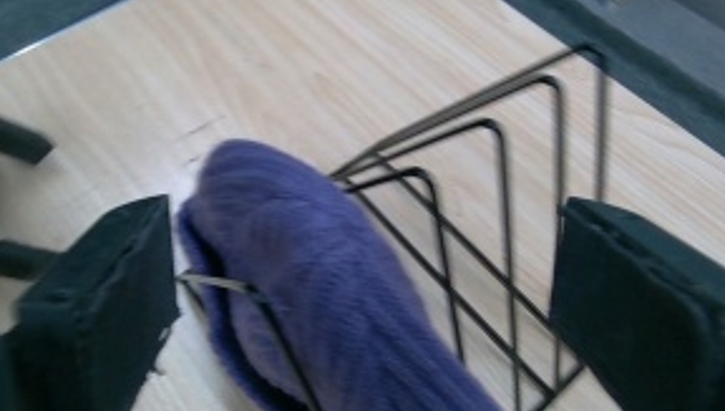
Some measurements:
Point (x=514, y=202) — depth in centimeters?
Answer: 38.1 cm
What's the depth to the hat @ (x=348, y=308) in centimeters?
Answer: 14.4 cm
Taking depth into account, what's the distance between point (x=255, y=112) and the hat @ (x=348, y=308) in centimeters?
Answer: 27.9 cm
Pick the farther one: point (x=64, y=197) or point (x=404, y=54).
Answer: point (x=404, y=54)
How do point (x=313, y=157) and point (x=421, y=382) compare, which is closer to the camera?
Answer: point (x=421, y=382)
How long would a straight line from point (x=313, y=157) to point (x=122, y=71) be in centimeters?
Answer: 16.6 cm
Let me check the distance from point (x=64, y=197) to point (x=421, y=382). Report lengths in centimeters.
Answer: 29.7 cm
